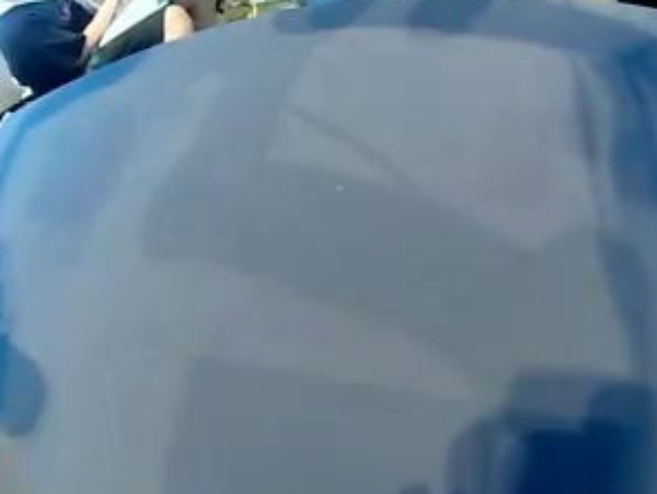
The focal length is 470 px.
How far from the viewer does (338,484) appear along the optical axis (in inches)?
12.56

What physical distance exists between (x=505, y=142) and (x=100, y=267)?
482 mm

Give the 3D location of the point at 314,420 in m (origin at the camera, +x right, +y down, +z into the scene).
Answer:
(-0.015, 0.133, 0.349)

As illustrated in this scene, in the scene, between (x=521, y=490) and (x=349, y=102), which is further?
(x=349, y=102)

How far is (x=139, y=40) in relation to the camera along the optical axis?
1332mm

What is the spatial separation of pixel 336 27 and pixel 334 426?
19.19 inches

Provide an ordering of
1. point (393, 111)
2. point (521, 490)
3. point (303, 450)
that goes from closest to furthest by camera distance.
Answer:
point (521, 490)
point (303, 450)
point (393, 111)

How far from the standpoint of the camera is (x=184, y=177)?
0.543m

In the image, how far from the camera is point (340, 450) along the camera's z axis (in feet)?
1.083

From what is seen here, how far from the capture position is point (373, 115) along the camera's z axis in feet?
1.541

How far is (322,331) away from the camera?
1.245ft

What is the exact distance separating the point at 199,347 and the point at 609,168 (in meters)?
0.403

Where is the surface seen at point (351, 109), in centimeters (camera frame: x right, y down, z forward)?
(1.7, -14.7, 48.6)

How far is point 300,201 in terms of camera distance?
45.1 centimetres

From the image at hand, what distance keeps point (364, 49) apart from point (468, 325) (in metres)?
0.363

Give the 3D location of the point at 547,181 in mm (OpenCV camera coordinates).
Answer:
(181, -61, 365)

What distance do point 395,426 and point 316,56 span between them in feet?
1.459

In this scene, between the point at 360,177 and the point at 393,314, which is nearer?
the point at 393,314

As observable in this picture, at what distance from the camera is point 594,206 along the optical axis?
33.9cm

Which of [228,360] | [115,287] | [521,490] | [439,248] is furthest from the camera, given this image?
[115,287]

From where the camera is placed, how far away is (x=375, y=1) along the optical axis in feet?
1.900

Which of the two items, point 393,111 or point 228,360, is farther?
point 393,111

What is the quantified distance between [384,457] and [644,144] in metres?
0.355
